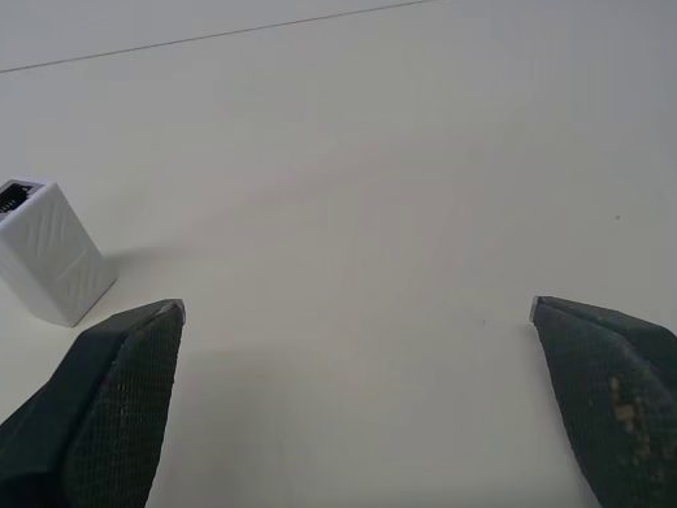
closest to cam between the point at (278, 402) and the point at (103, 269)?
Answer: The point at (278, 402) is closer to the camera.
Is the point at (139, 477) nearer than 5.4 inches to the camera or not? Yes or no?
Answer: yes
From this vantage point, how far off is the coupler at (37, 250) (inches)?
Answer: 4.8 inches from the camera.
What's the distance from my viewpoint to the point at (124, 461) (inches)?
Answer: Its depth is about 2.7 inches.
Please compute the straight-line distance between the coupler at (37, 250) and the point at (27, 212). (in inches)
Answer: I get 0.4 inches.
